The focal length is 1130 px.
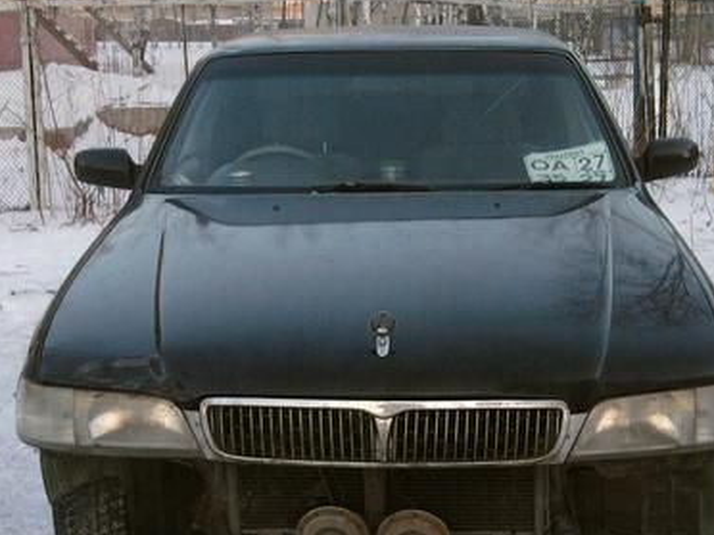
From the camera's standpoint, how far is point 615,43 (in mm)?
15095

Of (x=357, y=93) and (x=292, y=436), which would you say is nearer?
(x=292, y=436)

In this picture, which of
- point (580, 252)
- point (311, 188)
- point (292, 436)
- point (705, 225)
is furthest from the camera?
point (705, 225)

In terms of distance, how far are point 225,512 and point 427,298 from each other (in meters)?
0.72

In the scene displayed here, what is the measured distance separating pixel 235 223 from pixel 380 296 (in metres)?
0.83

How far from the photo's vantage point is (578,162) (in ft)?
12.9

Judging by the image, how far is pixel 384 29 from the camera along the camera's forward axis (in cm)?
461

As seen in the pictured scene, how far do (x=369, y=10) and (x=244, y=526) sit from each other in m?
10.1

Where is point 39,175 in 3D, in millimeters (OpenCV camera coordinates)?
(-2677, -774, 9657)

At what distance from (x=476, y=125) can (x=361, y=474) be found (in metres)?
1.71

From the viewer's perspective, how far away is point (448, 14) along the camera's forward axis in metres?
18.8

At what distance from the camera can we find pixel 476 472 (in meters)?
2.64

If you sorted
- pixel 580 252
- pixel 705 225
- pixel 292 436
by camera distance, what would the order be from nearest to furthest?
pixel 292 436, pixel 580 252, pixel 705 225

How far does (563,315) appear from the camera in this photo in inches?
108

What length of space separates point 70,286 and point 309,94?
4.44 feet

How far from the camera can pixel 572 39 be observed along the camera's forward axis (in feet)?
54.7

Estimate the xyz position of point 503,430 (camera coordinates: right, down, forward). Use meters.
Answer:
(0.33, 0.37, 2.55)

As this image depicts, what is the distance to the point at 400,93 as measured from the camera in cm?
409

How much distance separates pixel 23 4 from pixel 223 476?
747 cm

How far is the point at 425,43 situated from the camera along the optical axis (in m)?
4.23

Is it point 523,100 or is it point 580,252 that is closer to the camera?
point 580,252

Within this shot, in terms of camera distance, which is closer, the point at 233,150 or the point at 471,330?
the point at 471,330

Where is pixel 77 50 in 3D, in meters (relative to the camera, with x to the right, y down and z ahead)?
(-5.37, -4.16, 22.09)
